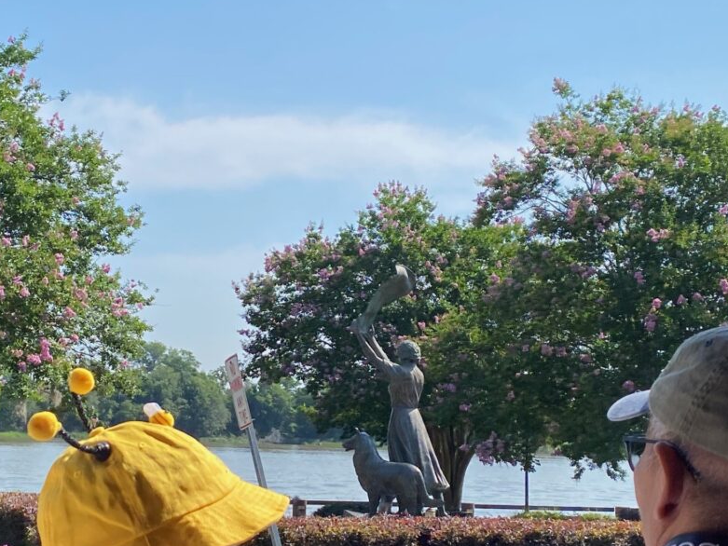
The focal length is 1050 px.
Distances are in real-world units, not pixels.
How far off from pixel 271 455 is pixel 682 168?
1504cm

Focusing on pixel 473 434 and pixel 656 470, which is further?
pixel 473 434

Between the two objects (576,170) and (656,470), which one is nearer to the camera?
(656,470)

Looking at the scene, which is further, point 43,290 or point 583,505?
point 583,505

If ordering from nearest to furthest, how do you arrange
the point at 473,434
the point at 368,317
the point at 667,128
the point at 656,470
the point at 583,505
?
the point at 656,470 → the point at 368,317 → the point at 667,128 → the point at 473,434 → the point at 583,505

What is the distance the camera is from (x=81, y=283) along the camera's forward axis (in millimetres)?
16640

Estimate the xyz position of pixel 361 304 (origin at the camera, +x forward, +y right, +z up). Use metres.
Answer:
(26.77, -0.07, -0.80)

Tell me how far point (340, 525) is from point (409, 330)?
17598mm

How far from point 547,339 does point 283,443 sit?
62.9 ft

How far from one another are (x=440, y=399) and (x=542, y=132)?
6.11m

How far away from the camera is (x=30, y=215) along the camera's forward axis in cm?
1527

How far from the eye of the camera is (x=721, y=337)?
1923 millimetres

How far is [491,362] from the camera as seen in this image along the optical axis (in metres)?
20.8

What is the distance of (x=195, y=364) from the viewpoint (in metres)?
29.6

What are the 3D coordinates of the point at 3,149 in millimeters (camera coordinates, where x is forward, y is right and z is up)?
(14961, -5207, 1785)

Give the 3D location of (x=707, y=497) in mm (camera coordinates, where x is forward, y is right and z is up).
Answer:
(1759, 573, -374)

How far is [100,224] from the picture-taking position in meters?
18.0

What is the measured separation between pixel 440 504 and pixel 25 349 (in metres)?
6.88

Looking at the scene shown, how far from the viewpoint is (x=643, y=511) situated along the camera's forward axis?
1900 millimetres

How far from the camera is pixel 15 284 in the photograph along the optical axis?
14814 millimetres

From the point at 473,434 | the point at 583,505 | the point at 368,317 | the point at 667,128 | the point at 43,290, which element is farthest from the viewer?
the point at 583,505

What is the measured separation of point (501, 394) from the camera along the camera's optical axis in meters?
19.9

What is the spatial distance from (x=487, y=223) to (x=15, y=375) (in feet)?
29.5
